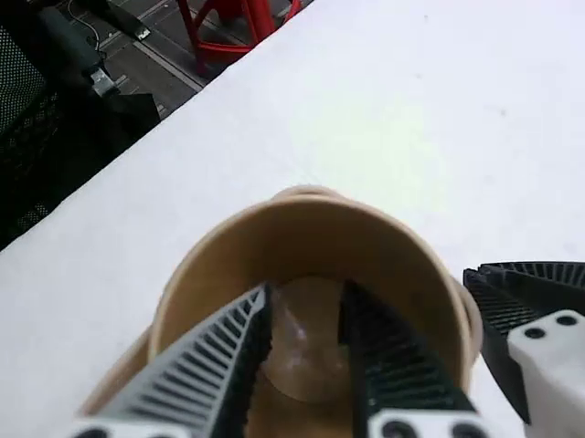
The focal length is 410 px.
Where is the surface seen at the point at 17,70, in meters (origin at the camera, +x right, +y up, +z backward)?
(-0.338, 0.182, -0.506)

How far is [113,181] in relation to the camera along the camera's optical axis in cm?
33.6

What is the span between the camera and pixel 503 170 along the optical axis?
29.4cm

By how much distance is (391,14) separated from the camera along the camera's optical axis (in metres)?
0.369

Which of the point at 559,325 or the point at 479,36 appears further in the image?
the point at 479,36

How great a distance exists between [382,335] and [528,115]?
0.277 meters

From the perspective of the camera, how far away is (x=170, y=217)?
316mm

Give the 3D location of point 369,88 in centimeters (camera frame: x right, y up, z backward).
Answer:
(6.3, 10.7, -33.9)

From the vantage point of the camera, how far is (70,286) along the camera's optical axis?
0.994 feet

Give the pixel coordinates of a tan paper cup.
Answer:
(311, 229)

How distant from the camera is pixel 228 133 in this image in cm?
34.0

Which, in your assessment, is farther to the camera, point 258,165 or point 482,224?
point 258,165

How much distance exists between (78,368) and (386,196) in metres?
0.242

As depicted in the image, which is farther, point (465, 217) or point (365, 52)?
point (365, 52)

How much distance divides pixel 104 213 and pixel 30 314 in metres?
0.088

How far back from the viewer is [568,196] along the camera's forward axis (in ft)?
0.917

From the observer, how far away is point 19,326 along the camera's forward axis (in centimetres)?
29.6

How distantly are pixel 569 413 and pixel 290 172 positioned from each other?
0.246 m
